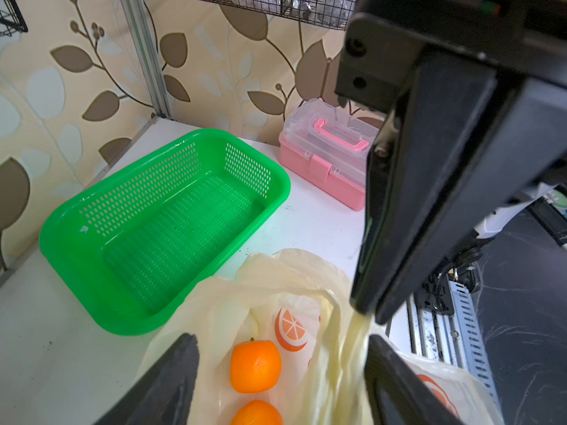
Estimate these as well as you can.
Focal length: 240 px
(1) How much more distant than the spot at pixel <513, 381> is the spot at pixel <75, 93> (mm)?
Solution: About 83mm.
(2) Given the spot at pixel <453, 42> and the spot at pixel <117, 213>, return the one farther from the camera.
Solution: The spot at pixel <117, 213>.
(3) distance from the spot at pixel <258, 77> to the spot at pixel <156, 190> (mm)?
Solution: About 376mm.
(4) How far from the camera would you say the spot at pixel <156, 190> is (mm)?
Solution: About 496mm.
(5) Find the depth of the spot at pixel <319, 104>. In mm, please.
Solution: About 598mm.
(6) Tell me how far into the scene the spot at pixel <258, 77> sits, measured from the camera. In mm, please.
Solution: About 623mm.
